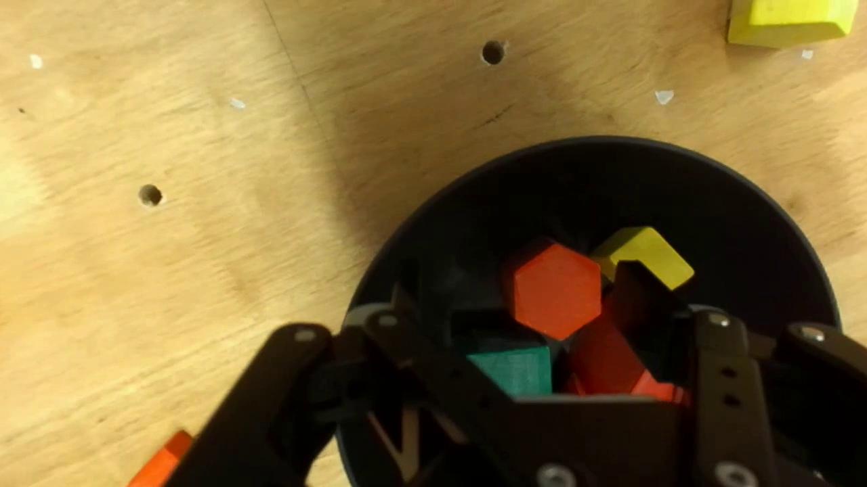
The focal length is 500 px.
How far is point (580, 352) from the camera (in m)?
0.222
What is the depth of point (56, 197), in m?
0.214
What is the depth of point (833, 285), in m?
0.231
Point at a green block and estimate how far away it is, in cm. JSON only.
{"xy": [517, 371], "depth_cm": 19.9}
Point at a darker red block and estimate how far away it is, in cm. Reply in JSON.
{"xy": [603, 359], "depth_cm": 20.8}
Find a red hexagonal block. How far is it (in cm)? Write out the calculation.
Location: (557, 292)
Edge pixels: (512, 270), (600, 313)
Size in the image = sqrt((600 - 512)^2 + (313 - 270)^2) = 98 px
Actual size: about 3.9 cm
Depth = focal length * actual size / size in the image = 500 * 3.9 / 98 = 19.9 cm
